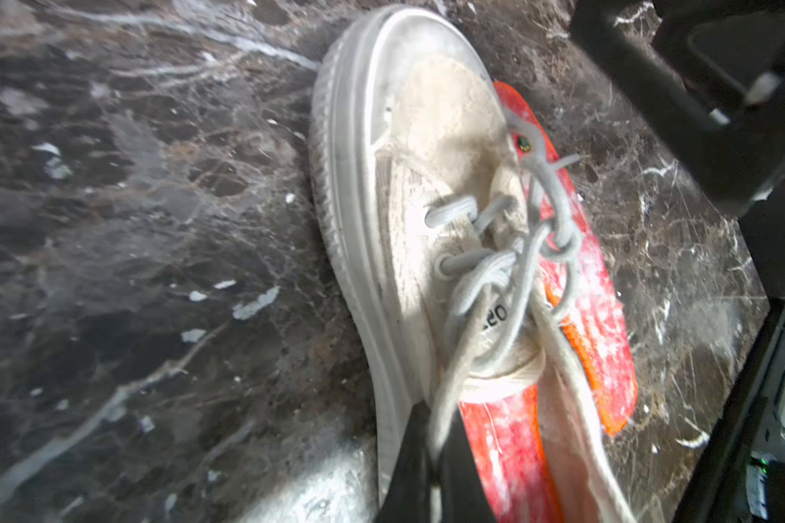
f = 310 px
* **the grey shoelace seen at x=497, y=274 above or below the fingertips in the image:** Above.
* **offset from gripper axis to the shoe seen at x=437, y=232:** Right: 0.3 cm, up: 4.5 cm.
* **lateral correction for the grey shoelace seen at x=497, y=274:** Right.
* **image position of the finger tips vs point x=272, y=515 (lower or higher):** Higher.
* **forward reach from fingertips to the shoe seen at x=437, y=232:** 2.9 cm.
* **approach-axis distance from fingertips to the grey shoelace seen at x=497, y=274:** 1.8 cm.
